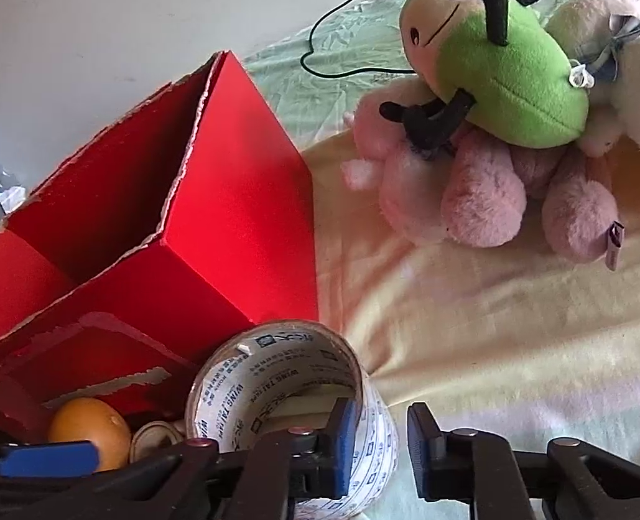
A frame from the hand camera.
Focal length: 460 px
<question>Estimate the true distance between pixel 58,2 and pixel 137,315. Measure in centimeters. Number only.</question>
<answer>68.2</answer>
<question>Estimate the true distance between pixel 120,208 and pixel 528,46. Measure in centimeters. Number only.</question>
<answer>34.3</answer>
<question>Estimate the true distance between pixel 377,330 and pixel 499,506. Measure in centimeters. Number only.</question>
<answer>19.0</answer>
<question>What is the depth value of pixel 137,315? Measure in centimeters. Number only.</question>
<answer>19.8</answer>
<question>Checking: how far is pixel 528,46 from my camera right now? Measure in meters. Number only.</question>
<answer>0.166</answer>
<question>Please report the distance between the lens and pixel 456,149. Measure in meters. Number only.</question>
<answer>0.244</answer>
